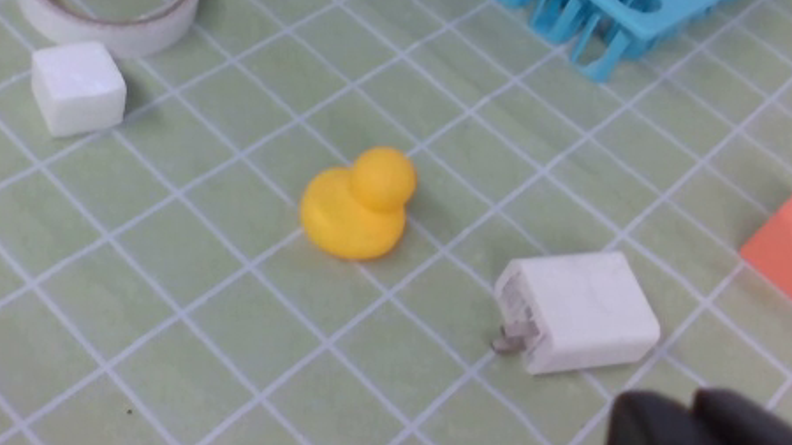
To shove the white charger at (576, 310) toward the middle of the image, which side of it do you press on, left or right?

right

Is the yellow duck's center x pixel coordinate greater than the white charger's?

no

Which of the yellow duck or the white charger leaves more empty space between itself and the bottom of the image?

the yellow duck

